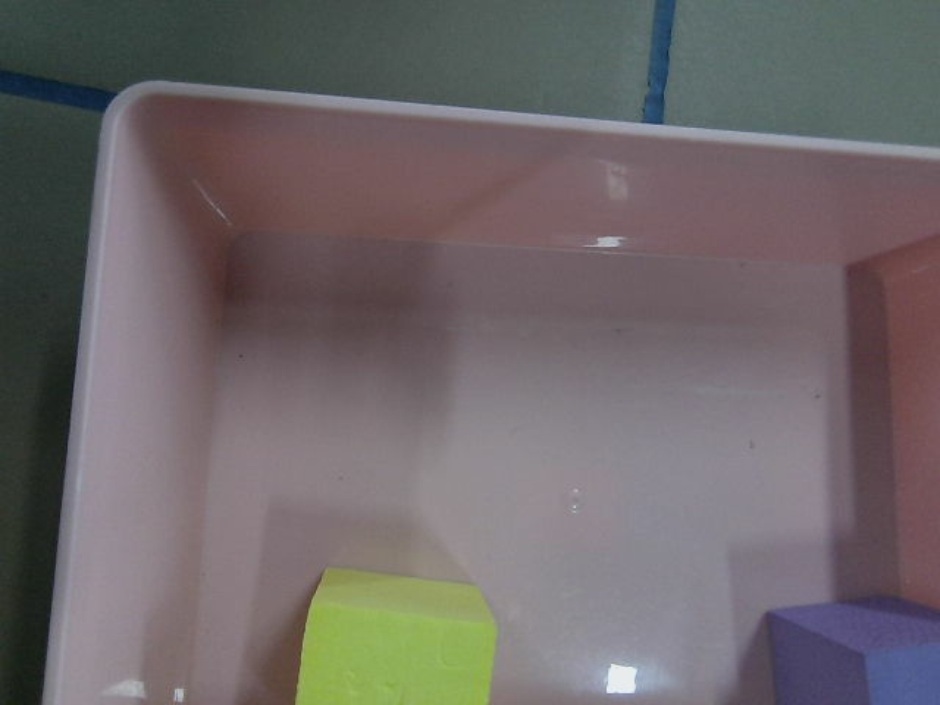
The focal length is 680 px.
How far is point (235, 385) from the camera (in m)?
0.285
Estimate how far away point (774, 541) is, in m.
0.303
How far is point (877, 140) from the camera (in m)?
0.339
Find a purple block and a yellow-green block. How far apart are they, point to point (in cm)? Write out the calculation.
Purple block: pixel (862, 652), depth ≈ 24.0 cm
Yellow-green block: pixel (389, 639), depth ≈ 22.3 cm
Gap in the image plane ≈ 16.5 cm
Depth gap = 24.0 - 22.3 = 1.7 cm
Distance = √(gap in the image plane² + depth gap²) = √(16.5² + 1.7²) = 16.6 cm
